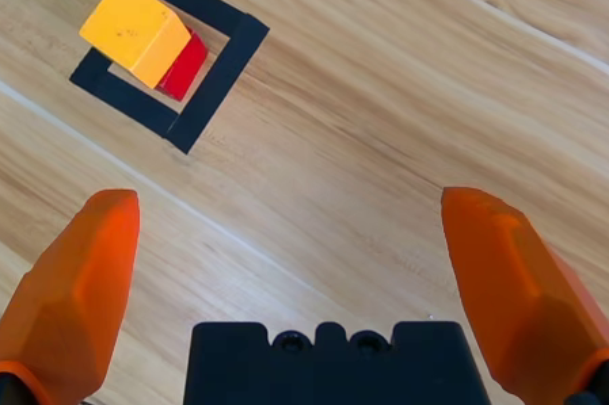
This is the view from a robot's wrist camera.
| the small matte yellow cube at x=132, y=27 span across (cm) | 5.0 |
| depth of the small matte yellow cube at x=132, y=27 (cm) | 28.4 |
